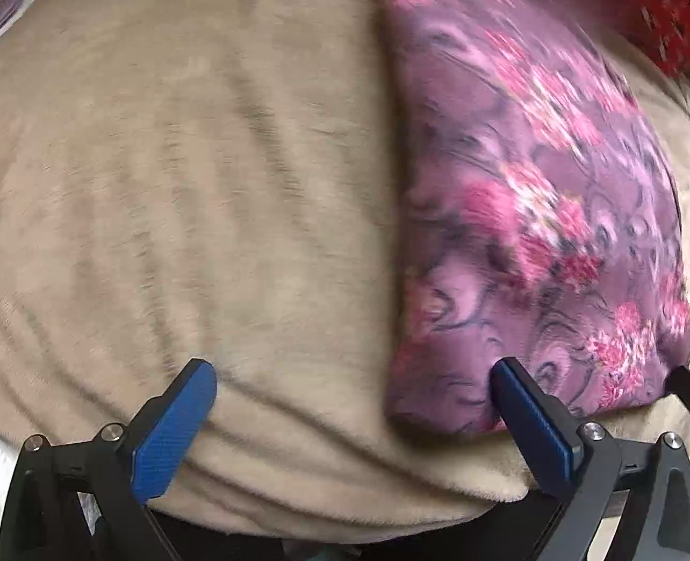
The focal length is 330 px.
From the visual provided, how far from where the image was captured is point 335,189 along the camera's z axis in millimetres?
132

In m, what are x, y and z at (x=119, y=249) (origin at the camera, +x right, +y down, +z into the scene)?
(-0.098, -0.012, 0.118)

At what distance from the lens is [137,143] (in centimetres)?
12.8

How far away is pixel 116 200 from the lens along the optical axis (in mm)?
122

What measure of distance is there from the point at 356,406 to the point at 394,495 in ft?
0.151

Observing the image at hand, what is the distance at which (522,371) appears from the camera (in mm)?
95

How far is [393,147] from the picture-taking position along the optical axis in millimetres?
141

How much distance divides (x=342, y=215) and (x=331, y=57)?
0.097 meters

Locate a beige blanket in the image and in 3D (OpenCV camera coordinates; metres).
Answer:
[181, 182], at (-0.071, -0.041, 0.126)

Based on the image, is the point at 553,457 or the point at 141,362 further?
the point at 141,362

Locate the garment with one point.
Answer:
[530,214]

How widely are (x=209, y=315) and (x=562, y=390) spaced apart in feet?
0.502

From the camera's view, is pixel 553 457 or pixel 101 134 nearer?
pixel 553 457

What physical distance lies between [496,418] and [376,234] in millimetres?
86

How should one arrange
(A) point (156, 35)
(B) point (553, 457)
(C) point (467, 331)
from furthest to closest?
(A) point (156, 35) > (C) point (467, 331) > (B) point (553, 457)

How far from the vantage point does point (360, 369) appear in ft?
0.399

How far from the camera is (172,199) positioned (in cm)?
12.4

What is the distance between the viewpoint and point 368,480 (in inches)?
4.60

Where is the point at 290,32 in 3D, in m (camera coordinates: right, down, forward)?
(-0.034, -0.144, 0.152)
